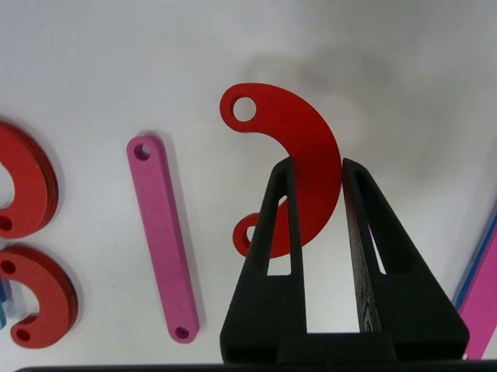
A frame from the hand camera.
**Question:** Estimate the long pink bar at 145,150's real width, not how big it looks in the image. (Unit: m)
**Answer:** 0.020 metres

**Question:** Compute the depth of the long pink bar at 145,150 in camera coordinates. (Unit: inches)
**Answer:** 7.2 inches

